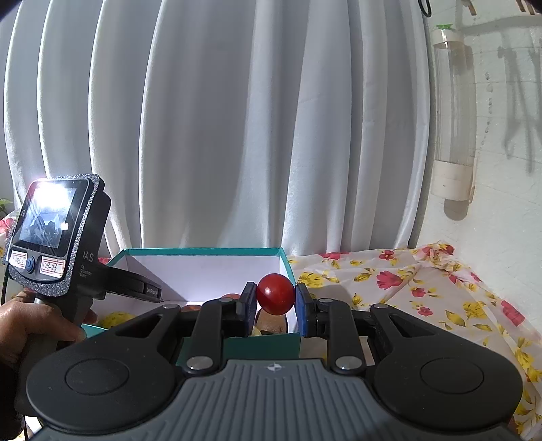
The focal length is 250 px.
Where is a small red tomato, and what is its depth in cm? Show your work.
Location: (275, 293)
Endpoints: (275, 273), (275, 315)
Span in the image = 315 - 273 = 42 px
Physical span ≈ 2.3 cm
Depth = focal length × physical span / span in the image = 250 × 2.3 / 42 = 13.7 cm
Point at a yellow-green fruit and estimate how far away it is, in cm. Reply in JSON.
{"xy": [117, 316], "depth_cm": 29.6}
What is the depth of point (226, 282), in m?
0.429
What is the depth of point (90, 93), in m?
0.374
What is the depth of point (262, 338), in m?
0.222
